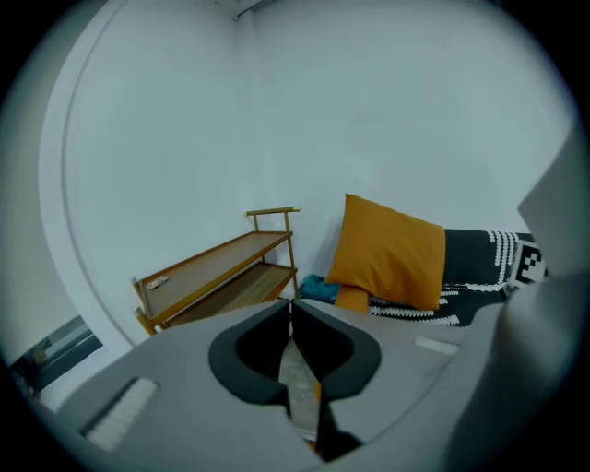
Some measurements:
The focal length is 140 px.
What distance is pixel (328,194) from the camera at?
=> 30.1in
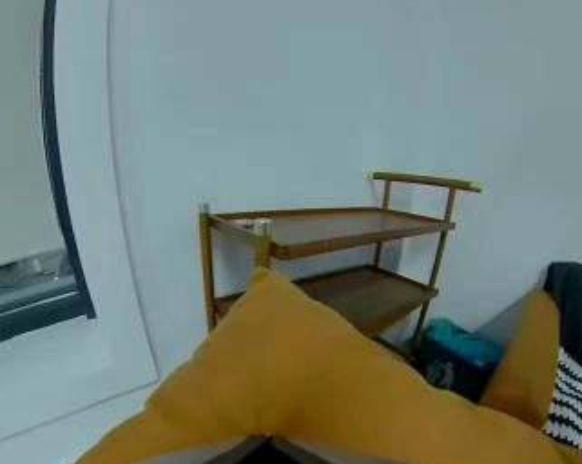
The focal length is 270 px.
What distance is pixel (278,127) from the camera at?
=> 28.2in
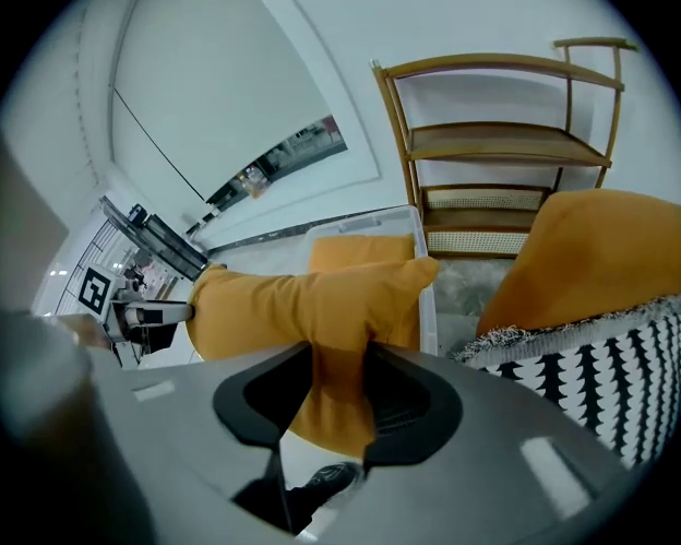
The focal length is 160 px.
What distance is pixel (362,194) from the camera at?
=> 32.8in
